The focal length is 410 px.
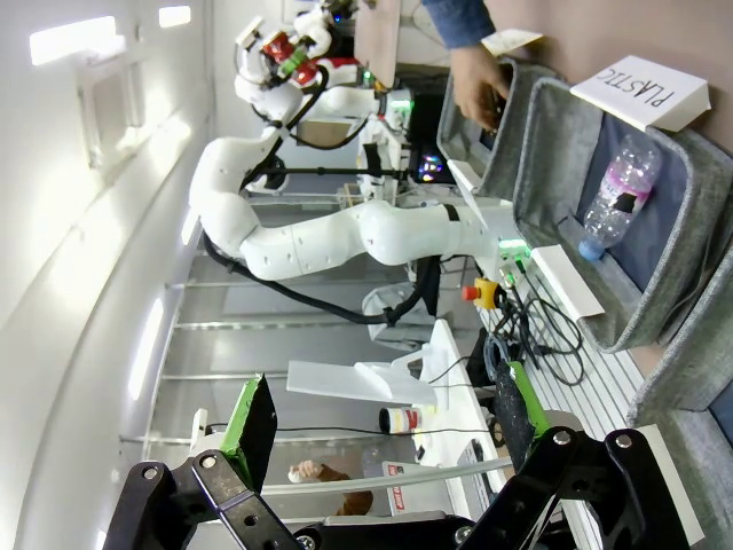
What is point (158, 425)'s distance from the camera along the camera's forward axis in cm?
274.0

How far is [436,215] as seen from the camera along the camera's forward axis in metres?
0.876

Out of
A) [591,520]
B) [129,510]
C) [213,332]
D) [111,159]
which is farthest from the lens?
[213,332]

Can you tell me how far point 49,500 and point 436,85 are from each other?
2.950 m

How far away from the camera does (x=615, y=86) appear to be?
33.8 centimetres

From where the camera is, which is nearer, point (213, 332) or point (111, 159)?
point (111, 159)

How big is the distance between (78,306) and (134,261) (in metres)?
1.025

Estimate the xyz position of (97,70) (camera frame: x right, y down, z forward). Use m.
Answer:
(-1.733, -1.374, 2.068)

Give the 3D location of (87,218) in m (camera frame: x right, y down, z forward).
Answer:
(-1.692, -0.391, 2.141)

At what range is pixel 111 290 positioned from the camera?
2600 mm

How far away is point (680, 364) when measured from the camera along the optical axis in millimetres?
292

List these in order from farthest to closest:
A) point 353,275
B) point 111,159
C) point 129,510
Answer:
1. point 353,275
2. point 111,159
3. point 129,510

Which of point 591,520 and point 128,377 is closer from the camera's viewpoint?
point 591,520

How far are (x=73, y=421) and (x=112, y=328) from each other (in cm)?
81.7

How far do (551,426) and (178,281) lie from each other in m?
4.145

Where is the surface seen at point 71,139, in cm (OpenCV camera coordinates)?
(-167.6, -81.7, 187.2)

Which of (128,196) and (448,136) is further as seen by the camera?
(128,196)

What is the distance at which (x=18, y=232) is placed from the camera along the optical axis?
146.2 centimetres

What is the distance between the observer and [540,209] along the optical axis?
1.849ft

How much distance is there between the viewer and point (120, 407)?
2537mm

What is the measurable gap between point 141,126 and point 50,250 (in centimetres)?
157.4

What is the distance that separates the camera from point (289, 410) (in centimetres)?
302.9

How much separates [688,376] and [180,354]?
11.390 ft
